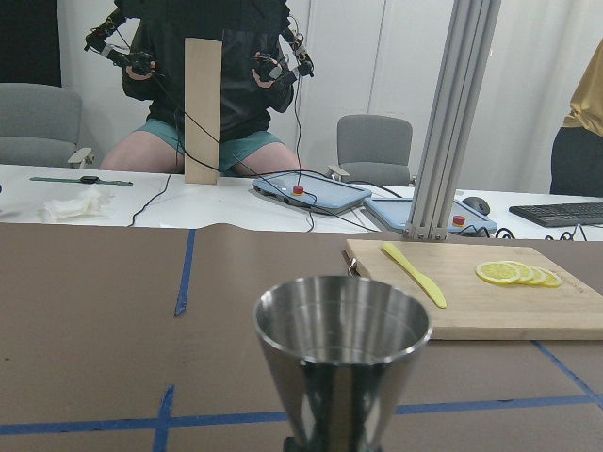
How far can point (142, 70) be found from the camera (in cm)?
128.2

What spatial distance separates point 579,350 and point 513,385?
0.130m

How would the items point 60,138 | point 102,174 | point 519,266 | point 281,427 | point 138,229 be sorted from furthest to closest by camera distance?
point 60,138 > point 102,174 > point 138,229 > point 519,266 > point 281,427

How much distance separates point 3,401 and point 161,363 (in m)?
0.125

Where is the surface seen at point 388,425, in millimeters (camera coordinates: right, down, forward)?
(72, 165, 367)

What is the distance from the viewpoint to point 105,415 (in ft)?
1.134

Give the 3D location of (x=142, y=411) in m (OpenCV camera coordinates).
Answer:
(-0.129, 0.148, 0.354)

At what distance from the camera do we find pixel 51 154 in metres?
2.024

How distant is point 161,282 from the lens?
0.545 meters

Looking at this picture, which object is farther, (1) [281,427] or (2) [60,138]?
(2) [60,138]

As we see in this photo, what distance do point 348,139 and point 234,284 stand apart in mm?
1847

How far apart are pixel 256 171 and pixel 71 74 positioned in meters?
1.370

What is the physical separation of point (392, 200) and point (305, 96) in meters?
1.487

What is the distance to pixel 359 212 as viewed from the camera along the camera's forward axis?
1.189 m

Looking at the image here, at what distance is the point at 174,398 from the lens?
37.0 centimetres

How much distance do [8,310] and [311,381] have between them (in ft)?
1.554

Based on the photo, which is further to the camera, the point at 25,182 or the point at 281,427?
the point at 25,182

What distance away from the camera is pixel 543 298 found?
569 mm

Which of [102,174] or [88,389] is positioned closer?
[88,389]

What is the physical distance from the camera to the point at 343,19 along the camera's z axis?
2416 millimetres

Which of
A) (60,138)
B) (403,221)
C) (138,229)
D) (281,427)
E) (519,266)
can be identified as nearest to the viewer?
(281,427)

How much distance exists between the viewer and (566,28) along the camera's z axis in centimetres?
244.5

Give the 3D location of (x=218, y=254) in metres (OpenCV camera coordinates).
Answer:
(-0.121, 0.038, 0.631)
